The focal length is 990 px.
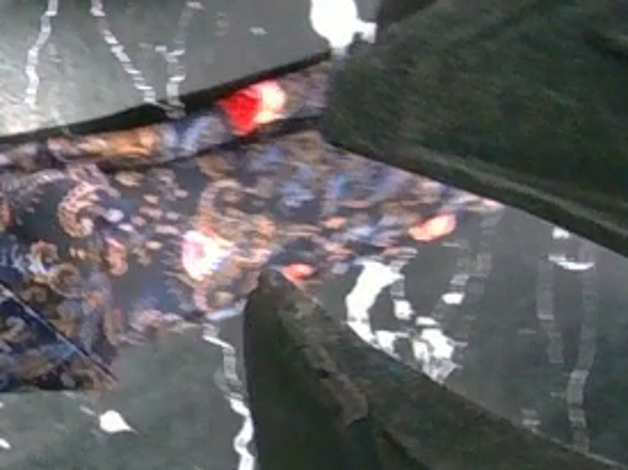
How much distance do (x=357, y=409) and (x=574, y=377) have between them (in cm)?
23.2

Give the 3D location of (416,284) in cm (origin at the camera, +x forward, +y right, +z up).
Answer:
(25.7, 2.4, -1.2)

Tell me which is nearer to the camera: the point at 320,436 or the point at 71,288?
the point at 320,436

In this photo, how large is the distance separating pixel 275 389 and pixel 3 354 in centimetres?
7.1

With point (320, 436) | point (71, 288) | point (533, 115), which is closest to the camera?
point (320, 436)

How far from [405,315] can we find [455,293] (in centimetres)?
1.9

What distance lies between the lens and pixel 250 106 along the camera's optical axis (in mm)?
200

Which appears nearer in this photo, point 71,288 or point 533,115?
point 533,115

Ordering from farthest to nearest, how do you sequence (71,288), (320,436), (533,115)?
(71,288) → (533,115) → (320,436)

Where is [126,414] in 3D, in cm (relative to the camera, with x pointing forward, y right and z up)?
(20.4, -3.9, -3.7)

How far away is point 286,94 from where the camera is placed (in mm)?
206

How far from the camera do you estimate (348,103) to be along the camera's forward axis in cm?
13.2

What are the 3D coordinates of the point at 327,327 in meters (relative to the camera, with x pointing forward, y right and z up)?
(0.121, 0.001, -0.011)

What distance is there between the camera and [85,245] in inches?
6.90

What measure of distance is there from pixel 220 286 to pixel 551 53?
9.7cm

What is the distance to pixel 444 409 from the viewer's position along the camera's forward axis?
0.096 metres

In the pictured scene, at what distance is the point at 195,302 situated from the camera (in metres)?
0.196

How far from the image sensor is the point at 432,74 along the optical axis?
0.402 feet

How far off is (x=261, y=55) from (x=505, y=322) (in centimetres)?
11.6

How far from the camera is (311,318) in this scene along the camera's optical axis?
122 mm

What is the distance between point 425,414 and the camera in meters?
0.094
